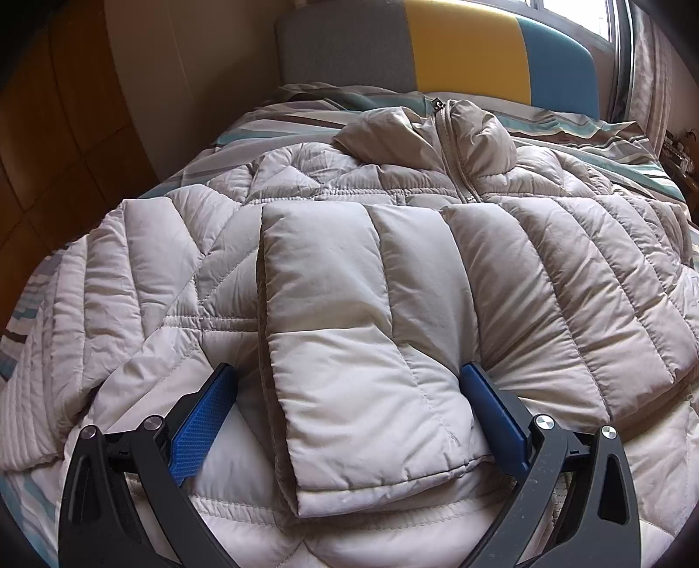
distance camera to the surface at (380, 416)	6.9 cm
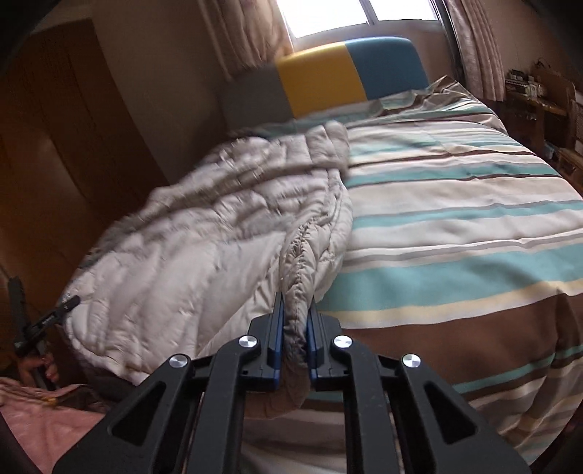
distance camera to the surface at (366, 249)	21.8 cm
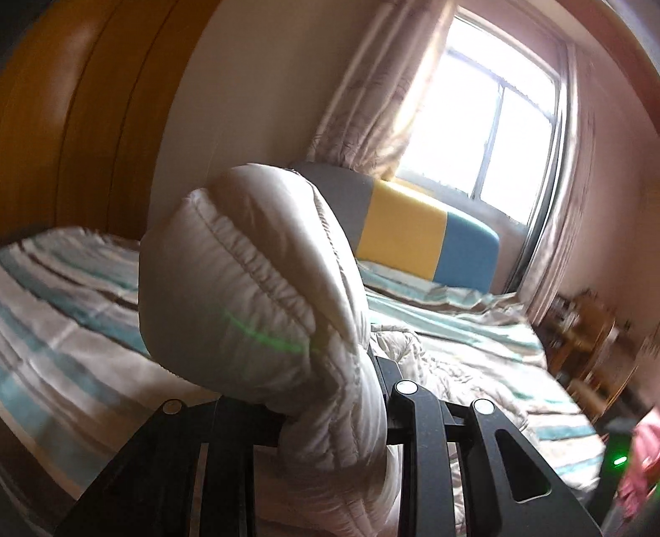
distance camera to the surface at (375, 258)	109.7 cm
